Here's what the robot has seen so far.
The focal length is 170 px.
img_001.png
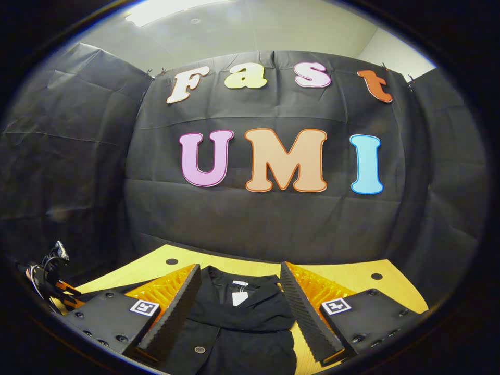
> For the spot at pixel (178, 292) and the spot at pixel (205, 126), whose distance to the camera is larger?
The spot at pixel (205, 126)
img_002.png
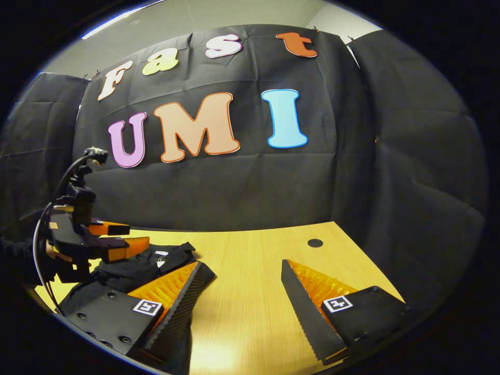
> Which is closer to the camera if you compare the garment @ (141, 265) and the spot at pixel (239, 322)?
The spot at pixel (239, 322)
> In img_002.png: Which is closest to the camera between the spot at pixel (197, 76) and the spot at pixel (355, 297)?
The spot at pixel (355, 297)
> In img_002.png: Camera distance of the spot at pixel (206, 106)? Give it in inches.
24.8 inches
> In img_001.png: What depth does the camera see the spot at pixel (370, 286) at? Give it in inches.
14.6 inches
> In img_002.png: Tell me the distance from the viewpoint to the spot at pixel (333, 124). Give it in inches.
24.7 inches
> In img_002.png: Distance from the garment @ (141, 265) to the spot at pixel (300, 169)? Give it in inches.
27.2 inches
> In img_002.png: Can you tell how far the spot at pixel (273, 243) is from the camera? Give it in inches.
20.1 inches
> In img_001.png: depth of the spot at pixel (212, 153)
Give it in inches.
30.6 inches
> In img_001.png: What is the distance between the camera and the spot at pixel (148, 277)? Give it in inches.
16.4 inches
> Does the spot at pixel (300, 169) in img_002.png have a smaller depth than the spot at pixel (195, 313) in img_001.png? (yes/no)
No
